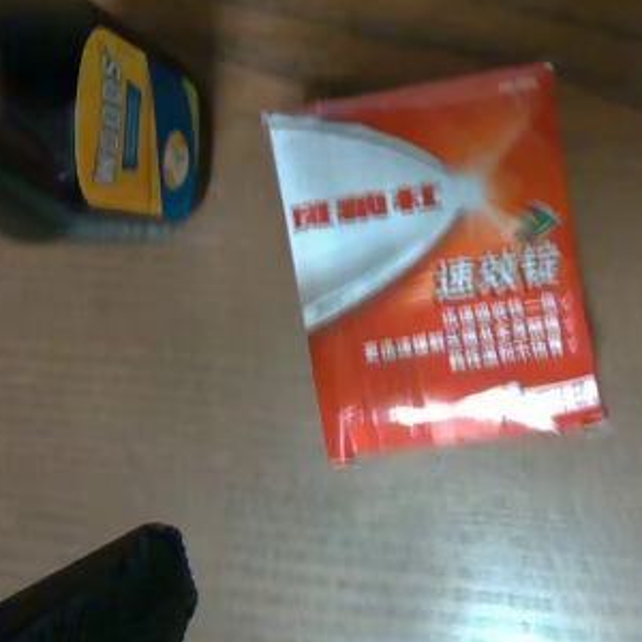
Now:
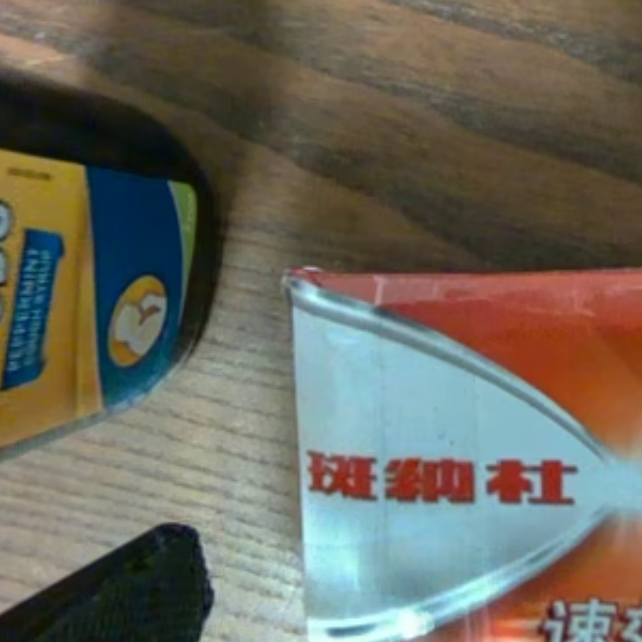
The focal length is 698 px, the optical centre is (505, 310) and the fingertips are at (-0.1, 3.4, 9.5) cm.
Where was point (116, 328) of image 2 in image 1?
[166, 159]
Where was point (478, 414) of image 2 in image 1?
[382, 165]
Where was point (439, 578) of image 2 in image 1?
[374, 261]
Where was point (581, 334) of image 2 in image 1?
[431, 113]
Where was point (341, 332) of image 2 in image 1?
[301, 135]
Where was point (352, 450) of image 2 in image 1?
[315, 200]
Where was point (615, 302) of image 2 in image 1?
[447, 94]
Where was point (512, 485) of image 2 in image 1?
[406, 201]
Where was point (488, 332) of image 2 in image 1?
[382, 119]
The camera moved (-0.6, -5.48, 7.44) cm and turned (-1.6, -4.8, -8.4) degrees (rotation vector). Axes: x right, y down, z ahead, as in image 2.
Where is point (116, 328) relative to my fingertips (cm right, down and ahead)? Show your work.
In image 1: (166, 159)
Lens distortion: small
With the camera's turn undone = (166, 159) rotated by (1.6, 4.8, 8.4) degrees = (259, 102)
Parallax in y = 102 − 328 = -226 px
Pixels from centre = 102 − 310 = -208 px
Depth = (focal length × move down − pixels from centre × move ahead) ÷ parallax = (698 × (-5.48) − (-208) × 7.44) ÷ (-226) = (-3825.04 − (-1547.52)) ÷ (-226) = -2277.52 ÷ (-226) = 10.1 cm
Right of the camera = (x − centre x) × depth ÷ focal length = (116 − 505) × 10.1 ÷ 698 = -5.6 cm
Down from the camera = (y − centre y) × depth ÷ focal length = (328 − 310) × 10.1 ÷ 698 = 0.3 cm
Offset = (right, down, depth) − fingertips = (-5.6, 0.3, 10.1) − (-0.1, 3.4, 9.5) = (-5.5, -3.1, 0.6) cm
Between the fingers? no
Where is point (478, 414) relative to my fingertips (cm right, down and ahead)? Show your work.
In image 1: (382, 165)
Lens distortion: small
With the camera's turn undone = (382, 165) rotated by (1.6, 4.8, 8.4) degrees = (464, 134)
Parallax in y = 134 − 414 = -280 px
Pixels from centre = 134 − 310 = -176 px
Depth = (focal length × move down − pixels from centre × move ahead) ÷ parallax = (698 × (-5.48) − (-176) × 7.44) ÷ (-280) = (-3825.04 − (-1309.44)) ÷ (-280) = -2515.6 ÷ (-280) = 9.0 cm
Right of the camera = (x − centre x) × depth ÷ focal length = (478 − 505) × 9.0 ÷ 698 = -0.3 cm
Down from the camera = (y − centre y) × depth ÷ focal length = (414 − 310) × 9.0 ÷ 698 = 1.3 cm
Offset = (right, down, depth) − fingertips = (-0.3, 1.3, 9.0) − (-0.1, 3.4, 9.5) = (-0.2, -2.1, -0.5) cm
Between the fingers? no
